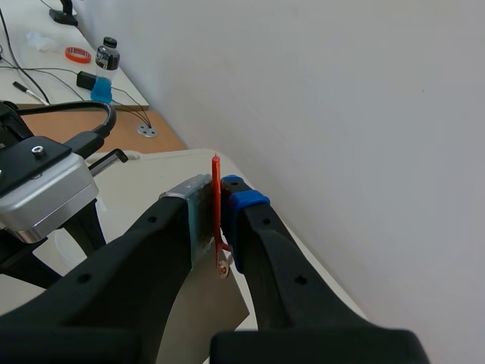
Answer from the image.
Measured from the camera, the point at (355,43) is 24 in away.
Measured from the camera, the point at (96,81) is 40 in away.
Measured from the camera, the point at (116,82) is 46 in away.
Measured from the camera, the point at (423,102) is 22 in away.
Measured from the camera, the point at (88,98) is 40 in away.
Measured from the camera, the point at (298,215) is 31 in away.
